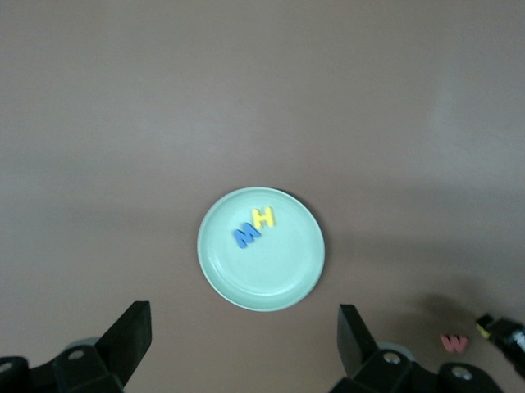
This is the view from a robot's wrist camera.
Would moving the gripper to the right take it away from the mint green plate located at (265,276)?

No.

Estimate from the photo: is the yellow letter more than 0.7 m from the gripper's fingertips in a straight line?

No.

